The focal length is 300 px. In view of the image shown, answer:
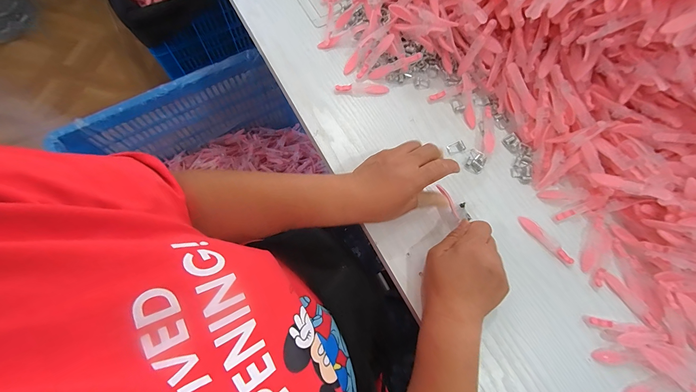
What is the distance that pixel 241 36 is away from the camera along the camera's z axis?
44.31 inches

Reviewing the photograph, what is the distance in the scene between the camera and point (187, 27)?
987 mm

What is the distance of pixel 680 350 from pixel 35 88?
2.020m

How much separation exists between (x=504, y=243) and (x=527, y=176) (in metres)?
0.100

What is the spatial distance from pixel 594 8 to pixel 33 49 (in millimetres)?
1990

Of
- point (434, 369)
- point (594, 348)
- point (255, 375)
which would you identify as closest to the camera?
point (255, 375)

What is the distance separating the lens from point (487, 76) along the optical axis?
42.9 centimetres

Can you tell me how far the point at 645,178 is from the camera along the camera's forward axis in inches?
14.08

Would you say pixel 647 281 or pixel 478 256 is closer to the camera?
pixel 478 256

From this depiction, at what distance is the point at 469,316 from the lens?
11.97 inches

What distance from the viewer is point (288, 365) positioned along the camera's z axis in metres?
0.245

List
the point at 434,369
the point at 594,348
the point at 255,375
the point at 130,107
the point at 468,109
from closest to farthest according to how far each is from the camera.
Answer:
the point at 255,375 < the point at 434,369 < the point at 594,348 < the point at 468,109 < the point at 130,107

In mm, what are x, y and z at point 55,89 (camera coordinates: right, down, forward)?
(-1226, -447, 1266)

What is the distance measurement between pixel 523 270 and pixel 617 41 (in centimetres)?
29.4

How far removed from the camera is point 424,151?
1.079ft

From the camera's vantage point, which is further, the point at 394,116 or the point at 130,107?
the point at 130,107

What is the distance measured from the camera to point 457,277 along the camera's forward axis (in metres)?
0.312

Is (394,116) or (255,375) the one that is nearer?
(255,375)

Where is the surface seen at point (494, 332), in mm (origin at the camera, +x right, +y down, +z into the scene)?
(170, 158, 350)

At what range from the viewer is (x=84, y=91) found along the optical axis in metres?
1.289

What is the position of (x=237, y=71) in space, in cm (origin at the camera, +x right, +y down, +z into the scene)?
(-31.7, -35.6, 86.2)

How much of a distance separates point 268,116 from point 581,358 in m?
1.053

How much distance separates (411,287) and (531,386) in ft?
0.529
